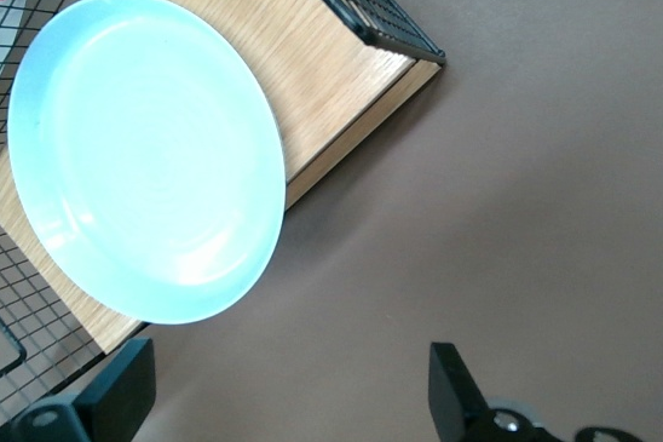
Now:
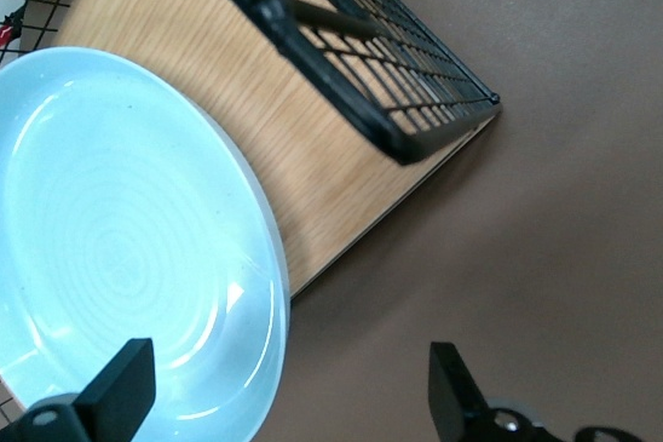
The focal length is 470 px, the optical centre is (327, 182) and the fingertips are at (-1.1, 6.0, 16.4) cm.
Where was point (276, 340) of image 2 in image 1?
[274, 219]
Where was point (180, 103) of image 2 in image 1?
[211, 35]
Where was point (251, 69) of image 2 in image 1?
[261, 15]
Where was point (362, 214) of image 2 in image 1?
[338, 119]
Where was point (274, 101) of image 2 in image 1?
[278, 38]
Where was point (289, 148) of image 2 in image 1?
[288, 72]
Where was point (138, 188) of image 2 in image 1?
[172, 103]
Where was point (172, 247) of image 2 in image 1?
[196, 149]
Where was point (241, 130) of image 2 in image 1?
[252, 59]
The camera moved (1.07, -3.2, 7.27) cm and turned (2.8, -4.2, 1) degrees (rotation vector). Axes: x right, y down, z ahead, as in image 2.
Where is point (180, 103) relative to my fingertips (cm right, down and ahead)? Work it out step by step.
Same point in image 1: (211, 35)
Lens distortion: small
With the camera's turn undone = (211, 35) rotated by (-2.8, 4.2, -1) degrees = (246, 64)
Shift in x = 246 - 180 = 66 px
Pixels from centre = 246 - 327 = -81 px
Depth = (focal length * move right - pixels from centre * move ahead) / shift = (470 * 1.07 - (-81) * 7.27) / 66 = (502.9 - (-588.87)) / 66 = 1091.77 / 66 = 16.5 cm
Right of the camera = (x - centre x) * depth / focal length = (180 - 327) * 16.5 / 470 = -5.2 cm
Down from the camera = (y - centre y) * depth / focal length = (103 - 182) * 16.5 / 470 = -2.8 cm
Offset = (right, down, depth) - fingertips = (-5.2, -2.8, 16.5) - (-1.1, 6.0, 16.4) = (-4.1, -8.8, 0.1) cm
Between the fingers? no
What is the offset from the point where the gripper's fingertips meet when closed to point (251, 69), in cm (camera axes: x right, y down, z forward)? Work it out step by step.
Same point in image 1: (261, 15)
Lens distortion: small
With the camera's turn undone = (261, 15) rotated by (-2.8, 4.2, -1) degrees = (294, 42)
Shift in x = 294 - 251 = 43 px
Pixels from centre = 294 - 327 = -33 px
Depth = (focal length * move right - pixels from centre * move ahead) / shift = (470 * 1.07 - (-33) * 7.27) / 43 = (502.9 - (-239.91)) / 43 = 742.81 / 43 = 17.3 cm
Right of the camera = (x - centre x) * depth / focal length = (251 - 327) * 17.3 / 470 = -2.8 cm
Down from the camera = (y - centre y) * depth / focal length = (69 - 182) * 17.3 / 470 = -4.2 cm
Offset = (right, down, depth) - fingertips = (-2.8, -4.2, 17.3) - (-1.1, 6.0, 16.4) = (-1.7, -10.2, 0.9) cm
Between the fingers? no
